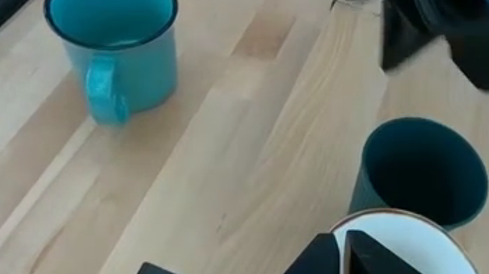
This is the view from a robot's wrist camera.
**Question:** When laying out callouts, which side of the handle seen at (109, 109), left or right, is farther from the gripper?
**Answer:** left

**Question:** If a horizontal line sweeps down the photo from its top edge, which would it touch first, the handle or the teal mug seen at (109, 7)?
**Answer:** the teal mug

